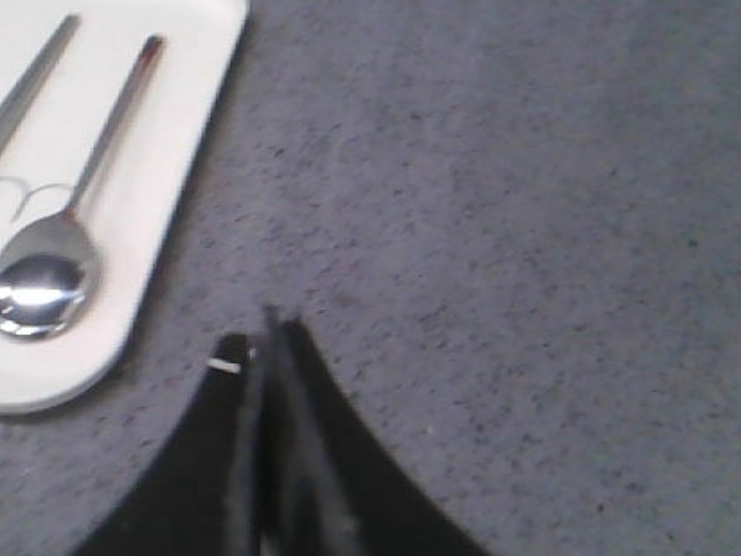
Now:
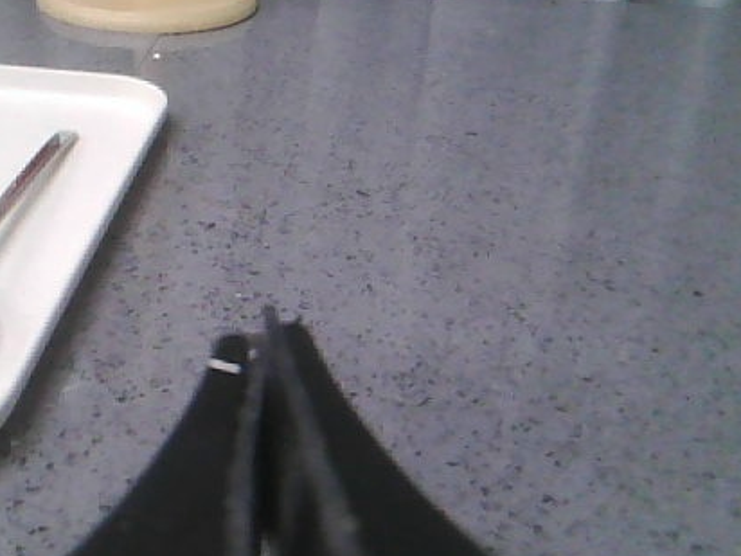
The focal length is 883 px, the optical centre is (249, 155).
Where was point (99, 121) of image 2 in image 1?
[186, 23]
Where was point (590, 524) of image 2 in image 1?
[553, 460]
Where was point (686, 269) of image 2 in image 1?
[690, 215]
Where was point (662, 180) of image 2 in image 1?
[695, 109]
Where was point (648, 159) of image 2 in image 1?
[688, 81]
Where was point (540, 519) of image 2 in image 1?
[518, 454]
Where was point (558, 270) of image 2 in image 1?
[576, 213]
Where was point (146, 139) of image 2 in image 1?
[226, 57]
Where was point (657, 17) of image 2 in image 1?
out of view
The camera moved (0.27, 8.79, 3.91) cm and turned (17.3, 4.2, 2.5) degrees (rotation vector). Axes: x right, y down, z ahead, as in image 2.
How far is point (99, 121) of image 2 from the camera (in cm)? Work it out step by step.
Same point in image 1: (186, 23)
Lens distortion: small
Corrected for the turn = (186, 23) rotated by (-17.3, -4.2, -2.5) degrees = (120, 296)
Shift in y = 296 - 121 = 175 px
Pixels from centre = 296 - 155 = 141 px
Depth = (focal length * move down - pixels from centre * move ahead) / shift = (883 * 8.79 - 141 * 3.91) / 175 = (7761.57 - 551.31) / 175 = 7210.26 / 175 = 41.2 cm
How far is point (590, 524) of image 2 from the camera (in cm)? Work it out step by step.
Same point in image 1: (553, 460)
Lens distortion: small
Corrected for the turn = (553, 460) rotated by (-17.3, -4.2, -2.5) degrees = (547, 776)
Shift in y = 776 - 524 = 252 px
Pixels from centre = 776 - 155 = 621 px
Depth = (focal length * move down - pixels from centre * move ahead) / shift = (883 * 8.79 - 621 * 3.91) / 252 = (7761.57 - 2428.11) / 252 = 5333.46 / 252 = 21.2 cm
